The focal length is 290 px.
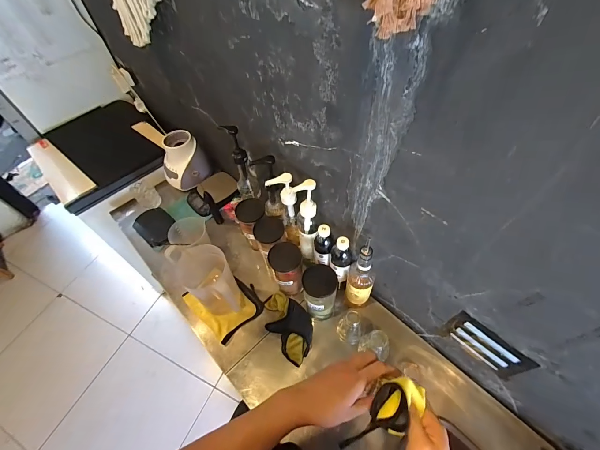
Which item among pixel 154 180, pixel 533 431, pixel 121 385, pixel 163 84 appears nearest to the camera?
pixel 533 431

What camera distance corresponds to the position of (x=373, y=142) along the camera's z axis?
0.509 m

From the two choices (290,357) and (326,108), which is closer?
(326,108)

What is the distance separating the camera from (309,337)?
32.29 inches

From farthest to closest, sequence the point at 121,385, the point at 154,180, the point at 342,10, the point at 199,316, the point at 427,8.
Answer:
the point at 121,385
the point at 154,180
the point at 199,316
the point at 342,10
the point at 427,8

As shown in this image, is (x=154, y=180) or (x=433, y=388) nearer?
(x=433, y=388)

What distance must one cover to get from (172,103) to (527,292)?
1252 mm

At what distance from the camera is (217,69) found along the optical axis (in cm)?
77.6

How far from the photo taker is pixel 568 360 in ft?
1.562

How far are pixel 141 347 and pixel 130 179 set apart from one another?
3.042 feet

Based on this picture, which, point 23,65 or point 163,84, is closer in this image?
point 163,84

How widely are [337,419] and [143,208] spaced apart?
102.7 centimetres

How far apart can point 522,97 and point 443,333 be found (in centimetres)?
59.3

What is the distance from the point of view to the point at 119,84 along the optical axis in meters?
1.330

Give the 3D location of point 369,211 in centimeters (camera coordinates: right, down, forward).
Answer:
(15.5, -3.0, 64.3)

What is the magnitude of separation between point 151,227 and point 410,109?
0.987 metres

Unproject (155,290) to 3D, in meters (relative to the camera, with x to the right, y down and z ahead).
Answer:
(-0.848, 0.386, 1.699)

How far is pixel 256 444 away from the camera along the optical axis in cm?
39.5

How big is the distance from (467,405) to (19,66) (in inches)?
79.87

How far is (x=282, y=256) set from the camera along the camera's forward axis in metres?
0.806

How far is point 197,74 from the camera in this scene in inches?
34.99

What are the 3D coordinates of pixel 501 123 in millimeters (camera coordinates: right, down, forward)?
(237, -119, 342)

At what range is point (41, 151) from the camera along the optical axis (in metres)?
1.257
